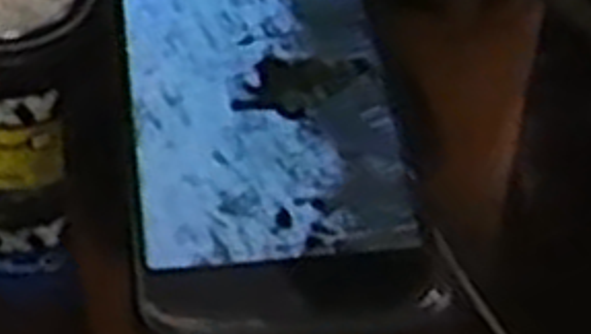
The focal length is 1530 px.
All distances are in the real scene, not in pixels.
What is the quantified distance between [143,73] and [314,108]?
0.161 feet

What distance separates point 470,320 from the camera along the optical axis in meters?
0.53

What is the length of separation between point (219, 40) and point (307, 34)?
0.03 metres

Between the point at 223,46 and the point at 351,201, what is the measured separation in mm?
65

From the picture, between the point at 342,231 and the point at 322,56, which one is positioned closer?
the point at 342,231

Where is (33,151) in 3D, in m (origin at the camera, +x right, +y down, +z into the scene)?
(-0.093, -0.005, 0.543)

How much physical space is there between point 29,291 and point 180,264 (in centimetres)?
23.8

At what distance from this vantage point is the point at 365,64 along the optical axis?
16.82 inches

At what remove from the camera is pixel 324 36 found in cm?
43.4

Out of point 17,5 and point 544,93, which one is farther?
point 544,93

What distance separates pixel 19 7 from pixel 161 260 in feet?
0.55

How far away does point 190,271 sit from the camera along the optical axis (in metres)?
0.38

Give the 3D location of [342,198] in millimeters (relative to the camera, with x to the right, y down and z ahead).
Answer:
(12, 8, 395)

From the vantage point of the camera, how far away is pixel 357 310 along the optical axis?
374 millimetres

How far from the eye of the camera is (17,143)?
0.54 meters

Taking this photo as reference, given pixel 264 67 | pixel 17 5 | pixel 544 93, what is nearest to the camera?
pixel 264 67

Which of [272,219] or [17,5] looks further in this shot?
[17,5]

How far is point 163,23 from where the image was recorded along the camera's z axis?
43.6 cm

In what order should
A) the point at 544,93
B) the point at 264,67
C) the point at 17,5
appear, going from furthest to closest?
the point at 544,93 > the point at 17,5 > the point at 264,67

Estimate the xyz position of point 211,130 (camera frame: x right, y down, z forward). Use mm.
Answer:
(-23, -10, 410)

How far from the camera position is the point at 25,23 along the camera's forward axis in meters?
0.52

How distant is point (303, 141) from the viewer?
407 mm

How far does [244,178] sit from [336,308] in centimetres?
4.7
